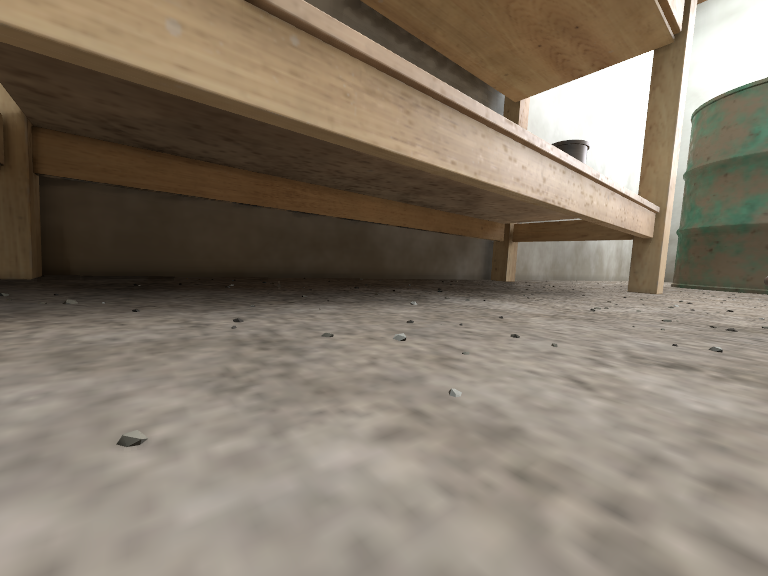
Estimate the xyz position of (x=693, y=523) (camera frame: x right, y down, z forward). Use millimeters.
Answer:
(65, 50, 68)

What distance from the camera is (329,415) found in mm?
107

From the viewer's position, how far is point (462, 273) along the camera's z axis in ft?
4.192

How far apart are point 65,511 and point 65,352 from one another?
0.133 metres

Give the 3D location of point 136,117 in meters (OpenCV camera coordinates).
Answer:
(-0.334, -0.230, 0.435)

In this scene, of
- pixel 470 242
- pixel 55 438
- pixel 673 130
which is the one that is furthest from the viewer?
pixel 470 242

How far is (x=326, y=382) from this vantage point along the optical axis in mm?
135

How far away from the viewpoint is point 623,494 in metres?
0.076

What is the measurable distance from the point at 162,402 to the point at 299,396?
4.5 centimetres

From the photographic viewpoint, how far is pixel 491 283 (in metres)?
1.076

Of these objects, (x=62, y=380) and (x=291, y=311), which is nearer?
(x=62, y=380)

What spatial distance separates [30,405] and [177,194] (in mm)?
613

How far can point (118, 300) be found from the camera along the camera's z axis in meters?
0.325

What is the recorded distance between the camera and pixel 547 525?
0.065 metres

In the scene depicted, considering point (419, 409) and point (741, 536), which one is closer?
point (741, 536)

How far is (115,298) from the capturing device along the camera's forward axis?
33.7cm

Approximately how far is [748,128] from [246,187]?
2004mm

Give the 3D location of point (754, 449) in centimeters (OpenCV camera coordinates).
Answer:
(11.4, 5.0, 9.9)

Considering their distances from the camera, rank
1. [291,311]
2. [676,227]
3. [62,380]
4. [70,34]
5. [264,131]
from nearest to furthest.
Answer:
[62,380] → [70,34] → [291,311] → [264,131] → [676,227]

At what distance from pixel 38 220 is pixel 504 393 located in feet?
2.395

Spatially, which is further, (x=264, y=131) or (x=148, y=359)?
(x=264, y=131)

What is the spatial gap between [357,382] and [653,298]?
880mm

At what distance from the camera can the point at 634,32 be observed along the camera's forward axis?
0.854m
